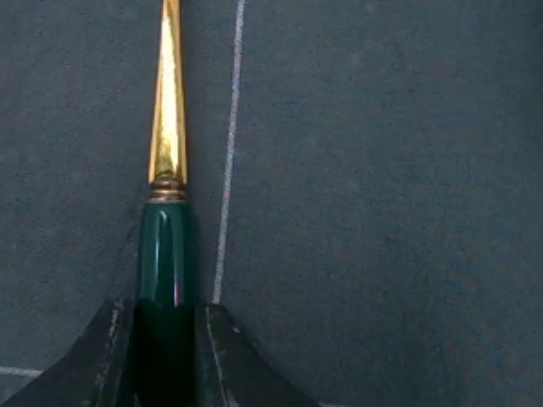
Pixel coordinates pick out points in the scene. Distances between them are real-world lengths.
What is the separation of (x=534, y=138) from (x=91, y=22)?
95mm

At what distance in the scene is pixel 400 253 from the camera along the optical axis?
0.485 ft

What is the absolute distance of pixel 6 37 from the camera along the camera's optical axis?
157mm

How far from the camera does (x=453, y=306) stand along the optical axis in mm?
146

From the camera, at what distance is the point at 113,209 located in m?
0.15

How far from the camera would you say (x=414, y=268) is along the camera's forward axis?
147mm

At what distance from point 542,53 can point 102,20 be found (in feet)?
0.30

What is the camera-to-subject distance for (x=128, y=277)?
0.495 feet

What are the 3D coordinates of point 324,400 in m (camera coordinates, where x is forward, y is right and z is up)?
(0.147, 0.010, -0.040)

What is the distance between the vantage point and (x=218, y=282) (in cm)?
15.0

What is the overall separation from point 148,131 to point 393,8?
0.185 ft

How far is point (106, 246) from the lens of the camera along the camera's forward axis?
0.15 m

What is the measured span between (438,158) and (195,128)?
50mm

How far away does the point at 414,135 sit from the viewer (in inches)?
5.88

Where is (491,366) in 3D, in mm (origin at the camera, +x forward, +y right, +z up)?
(145, 42, -32)

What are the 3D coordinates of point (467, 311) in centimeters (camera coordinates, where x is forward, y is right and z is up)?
(14.6, 3.8, -2.1)

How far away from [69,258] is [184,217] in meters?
0.03

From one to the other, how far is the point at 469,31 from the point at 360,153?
32 millimetres
